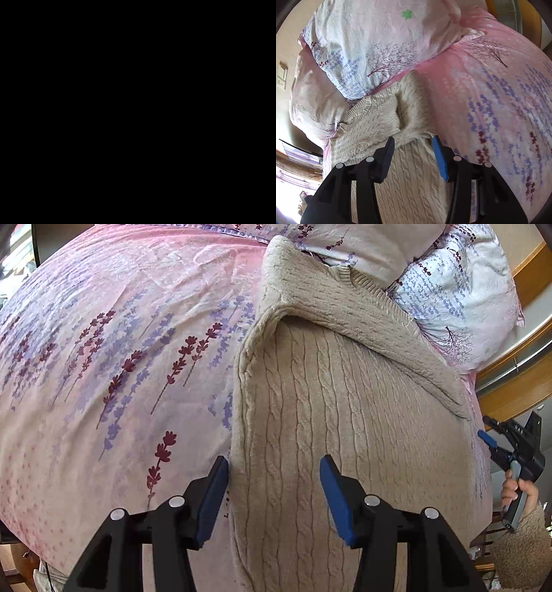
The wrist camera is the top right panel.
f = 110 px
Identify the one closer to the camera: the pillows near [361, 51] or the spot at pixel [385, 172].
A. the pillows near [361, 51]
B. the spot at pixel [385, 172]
B
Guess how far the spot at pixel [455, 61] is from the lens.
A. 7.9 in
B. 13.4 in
A
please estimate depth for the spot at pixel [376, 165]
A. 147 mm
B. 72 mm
B
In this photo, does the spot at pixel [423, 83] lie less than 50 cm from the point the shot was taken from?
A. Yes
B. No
A
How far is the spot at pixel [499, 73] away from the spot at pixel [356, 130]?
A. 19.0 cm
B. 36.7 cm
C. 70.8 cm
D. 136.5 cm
B
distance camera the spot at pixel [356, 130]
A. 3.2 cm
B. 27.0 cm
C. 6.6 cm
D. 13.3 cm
B
